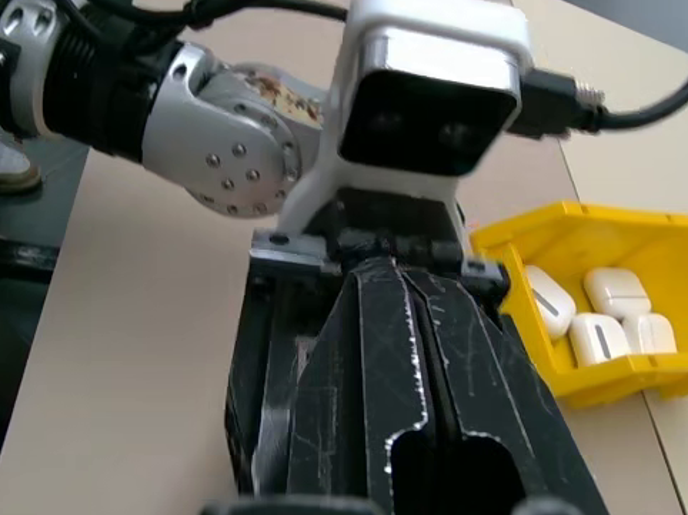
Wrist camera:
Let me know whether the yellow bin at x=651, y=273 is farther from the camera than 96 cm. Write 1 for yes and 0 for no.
0
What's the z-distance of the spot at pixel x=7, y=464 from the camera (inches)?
The camera is 9.3 in from the spot at pixel x=7, y=464.
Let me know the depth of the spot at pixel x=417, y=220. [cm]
The spot at pixel x=417, y=220 sits about 15.5 cm away.
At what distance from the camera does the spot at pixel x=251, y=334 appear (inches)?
It's 5.3 in away.
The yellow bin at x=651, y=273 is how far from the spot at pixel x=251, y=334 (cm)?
About 37.2 cm apart.
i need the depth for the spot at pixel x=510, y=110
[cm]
12.8 cm or so.
